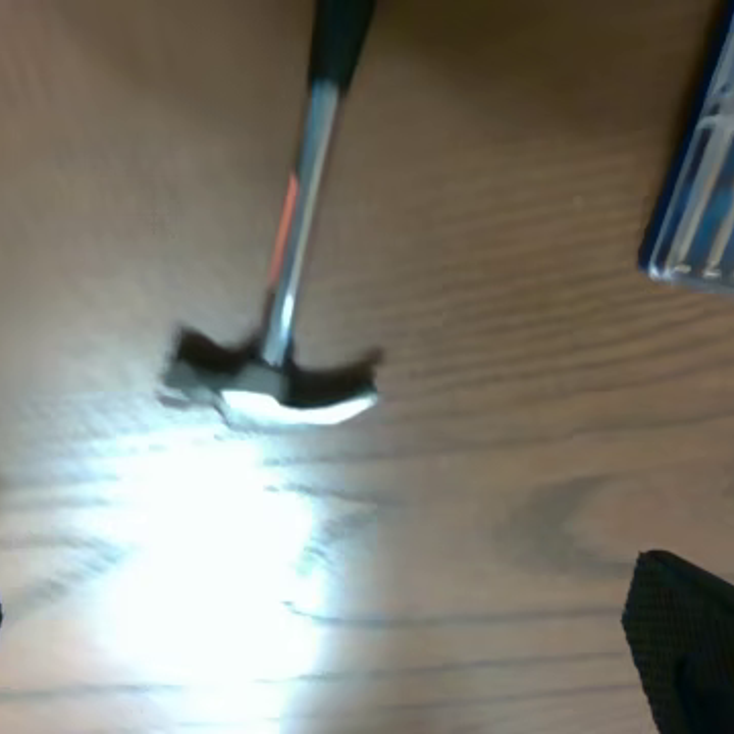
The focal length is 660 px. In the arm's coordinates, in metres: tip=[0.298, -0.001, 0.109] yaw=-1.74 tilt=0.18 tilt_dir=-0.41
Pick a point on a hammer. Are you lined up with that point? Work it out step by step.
Hammer: pixel (245, 380)
Going straight down, the gripper lands at: (291, 375)
Offset right in the image: about -0.014 m
Offset up in the image: about -0.001 m
Image right, in the arm's axes = (cos(yaw), sin(yaw)) = (cos(-1.74), sin(-1.74)) = (-0.168, -0.986)
Image up, in the arm's axes = (-sin(yaw), cos(yaw)) = (0.986, -0.168)
Move = offset right * image right + offset up * image up = -0.014 * (-0.168, -0.986) + (-0.001) * (0.986, -0.168) = (0.001, 0.014) m
Goal = tip + move = (0.298, -0.001) + (0.001, 0.014) = (0.299, 0.013) m
Length of the move = sqrt(0.001^2 + 0.014^2) = 0.014 m
Lined up (within 0.02 m)? 0.014 < 0.02, so yes
